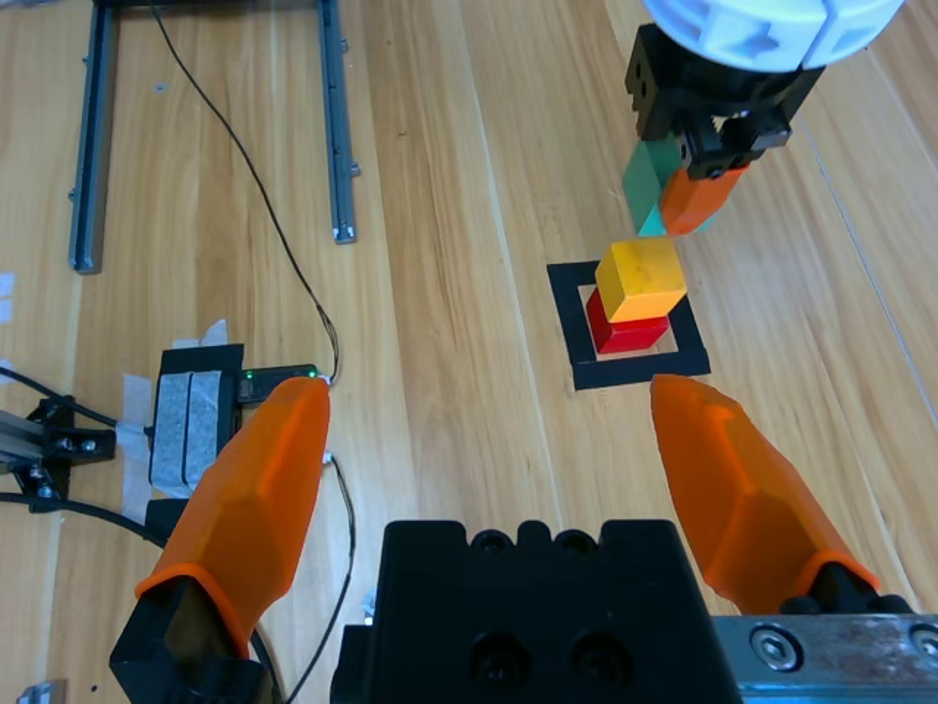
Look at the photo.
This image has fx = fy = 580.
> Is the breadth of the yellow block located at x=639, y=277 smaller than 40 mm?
nope
